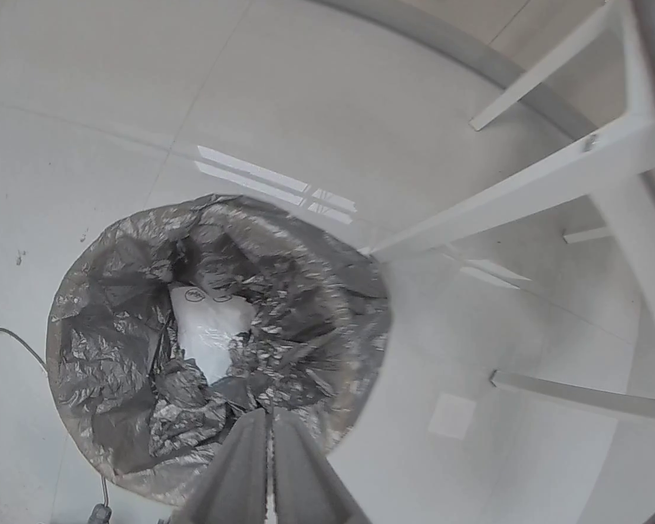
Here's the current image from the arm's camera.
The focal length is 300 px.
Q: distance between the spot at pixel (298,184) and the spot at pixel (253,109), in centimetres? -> about 15.7 cm
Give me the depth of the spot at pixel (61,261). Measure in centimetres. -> about 36.5 cm
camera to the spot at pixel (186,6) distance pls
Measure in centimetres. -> about 46.7 cm
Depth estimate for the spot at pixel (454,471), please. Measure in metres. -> about 0.506 m
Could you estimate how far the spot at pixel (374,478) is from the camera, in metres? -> about 0.464 m
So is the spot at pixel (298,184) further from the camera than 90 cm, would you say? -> no
